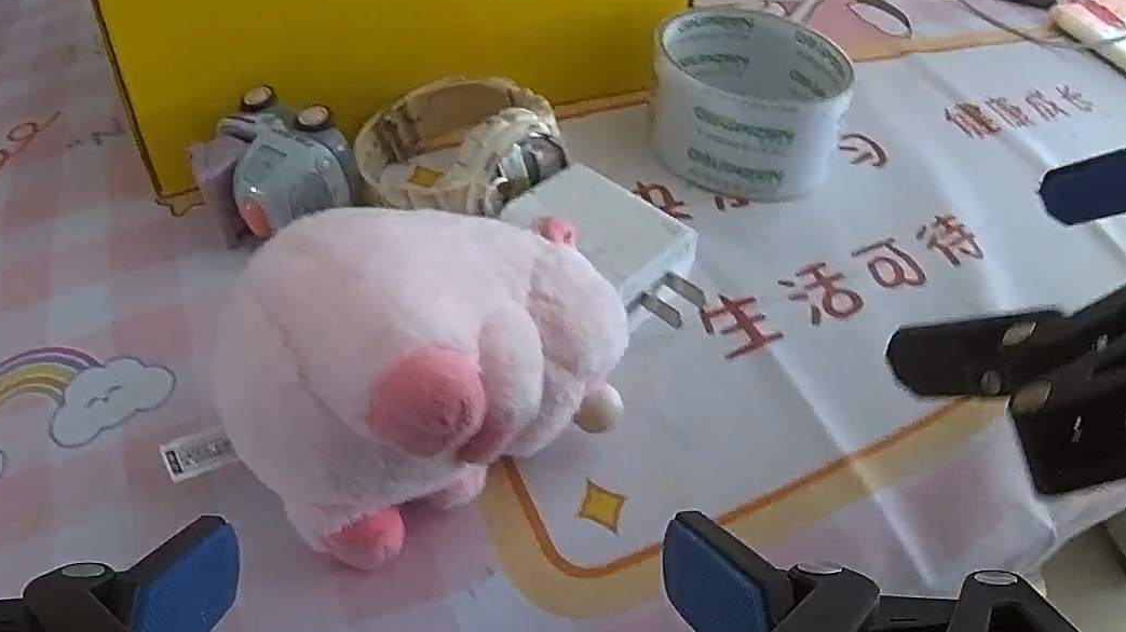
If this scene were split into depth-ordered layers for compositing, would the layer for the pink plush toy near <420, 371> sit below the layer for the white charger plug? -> no
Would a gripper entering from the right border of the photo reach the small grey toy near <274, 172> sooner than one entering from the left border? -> no
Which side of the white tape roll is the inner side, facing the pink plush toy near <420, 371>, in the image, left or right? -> left
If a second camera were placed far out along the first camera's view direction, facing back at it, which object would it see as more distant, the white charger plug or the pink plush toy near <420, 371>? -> the pink plush toy
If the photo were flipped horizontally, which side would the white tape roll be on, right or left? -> left
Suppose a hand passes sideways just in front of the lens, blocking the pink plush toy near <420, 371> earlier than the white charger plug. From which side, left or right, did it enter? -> left
